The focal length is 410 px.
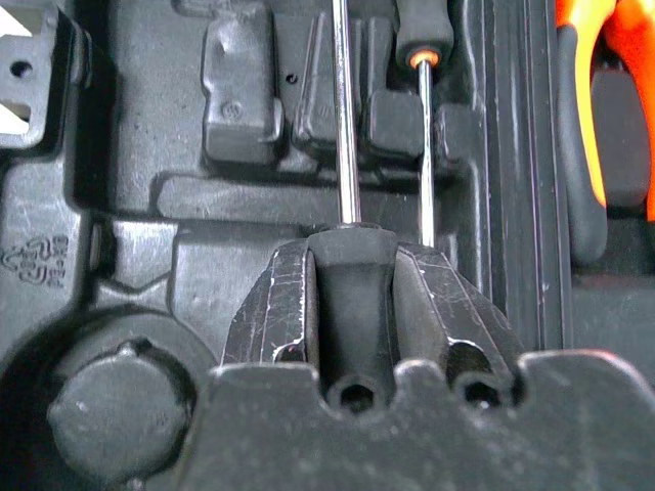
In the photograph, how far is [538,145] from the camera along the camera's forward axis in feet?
0.357

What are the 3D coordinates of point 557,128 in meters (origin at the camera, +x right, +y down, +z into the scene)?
(0.065, -0.032, 0.111)

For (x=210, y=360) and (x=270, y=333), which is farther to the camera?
(x=210, y=360)

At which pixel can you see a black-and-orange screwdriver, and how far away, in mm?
(348, 153), 101 mm

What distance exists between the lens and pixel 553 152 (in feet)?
0.356

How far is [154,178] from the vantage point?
0.373ft

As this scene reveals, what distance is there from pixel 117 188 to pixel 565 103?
129mm

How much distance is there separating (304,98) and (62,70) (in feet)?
0.207

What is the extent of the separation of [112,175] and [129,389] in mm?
59

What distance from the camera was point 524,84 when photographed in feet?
0.370

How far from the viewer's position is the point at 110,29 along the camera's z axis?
0.121 m

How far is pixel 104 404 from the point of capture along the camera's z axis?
0.088 m

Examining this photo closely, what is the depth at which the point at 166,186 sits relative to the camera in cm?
11.4

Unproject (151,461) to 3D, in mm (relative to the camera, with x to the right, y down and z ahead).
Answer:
(-36, 47, 86)

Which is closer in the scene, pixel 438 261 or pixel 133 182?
pixel 438 261

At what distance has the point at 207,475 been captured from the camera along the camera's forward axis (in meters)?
0.040
